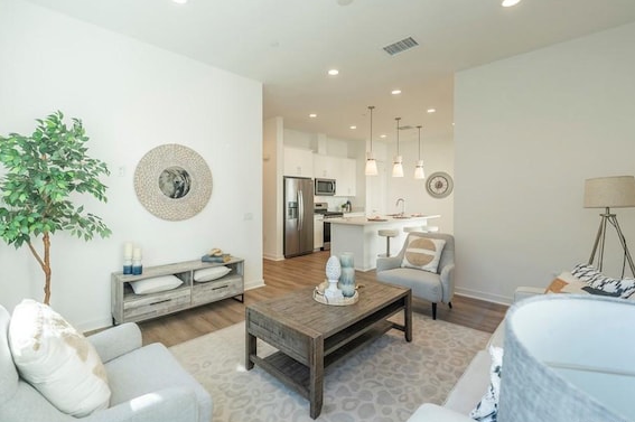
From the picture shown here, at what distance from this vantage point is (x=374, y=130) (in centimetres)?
737

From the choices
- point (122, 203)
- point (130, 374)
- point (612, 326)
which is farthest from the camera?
point (122, 203)

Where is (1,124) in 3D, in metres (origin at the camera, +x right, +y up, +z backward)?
(-2.54, 0.69, -2.34)

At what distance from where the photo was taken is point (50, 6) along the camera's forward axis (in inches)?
97.8

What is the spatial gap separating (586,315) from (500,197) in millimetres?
3863

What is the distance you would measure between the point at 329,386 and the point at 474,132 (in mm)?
3396

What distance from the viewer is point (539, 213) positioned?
11.8ft

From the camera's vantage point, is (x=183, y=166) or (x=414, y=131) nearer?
(x=183, y=166)

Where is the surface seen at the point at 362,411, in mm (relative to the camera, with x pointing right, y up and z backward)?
(266, -1214, -1946)

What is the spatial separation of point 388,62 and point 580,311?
12.3 feet

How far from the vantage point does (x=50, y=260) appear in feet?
8.62

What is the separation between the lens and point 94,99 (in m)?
2.82

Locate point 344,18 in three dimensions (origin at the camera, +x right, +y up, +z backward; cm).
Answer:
(24, 175, -276)

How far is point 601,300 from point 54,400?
62.6 inches

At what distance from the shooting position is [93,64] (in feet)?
9.19

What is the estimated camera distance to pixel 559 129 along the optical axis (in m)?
3.42

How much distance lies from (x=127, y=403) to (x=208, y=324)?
6.61 ft

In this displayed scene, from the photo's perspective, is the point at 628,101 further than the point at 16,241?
Yes

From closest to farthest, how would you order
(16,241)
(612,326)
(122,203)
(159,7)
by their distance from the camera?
(612,326) → (16,241) → (159,7) → (122,203)

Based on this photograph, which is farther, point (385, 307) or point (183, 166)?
point (183, 166)

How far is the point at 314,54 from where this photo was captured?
135 inches

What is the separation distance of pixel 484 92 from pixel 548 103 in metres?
0.67

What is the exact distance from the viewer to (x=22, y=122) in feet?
7.99
